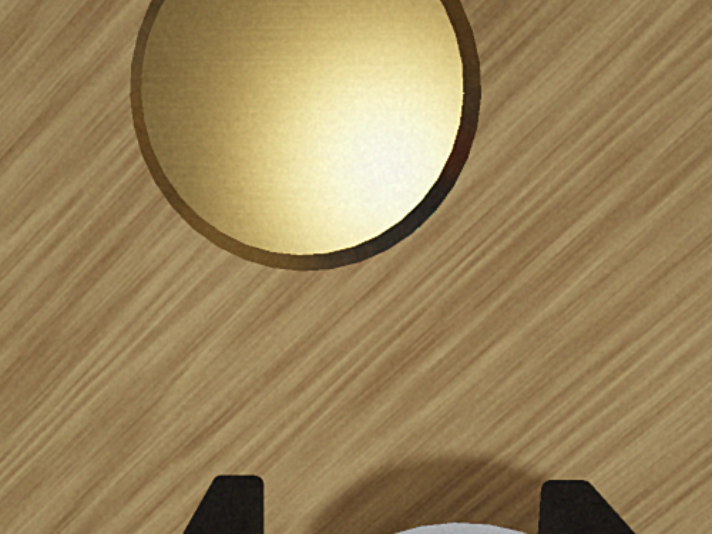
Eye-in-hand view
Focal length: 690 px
Q: What's the z-distance of the can seen at (305,100) from the camera?
(A) 86 mm (B) 142 mm (C) 235 mm
A: B
Q: What's the z-distance of pixel (3,369) from the camera?
(A) 165 mm (B) 271 mm
A: B
Q: What's the z-distance of pixel (211,279) from the camera?
(A) 858 mm (B) 144 mm (C) 261 mm (D) 473 mm
A: C
Q: What's the z-distance of pixel (264,466) from the camera?
(A) 269 mm (B) 155 mm
A: A
Q: What's the z-distance of pixel (83,496) from the camera?
(A) 87 mm (B) 154 mm (C) 276 mm
A: C
Q: What's the z-distance of pixel (118,405) from the camera?
(A) 270 mm (B) 567 mm (C) 1191 mm (D) 2503 mm
A: A
Q: Is distance camera to pixel (104,510) smaller than 600 mm?
(A) No (B) Yes
A: B
Q: Depth to pixel (289,454), please.
(A) 267 mm (B) 142 mm
A: A
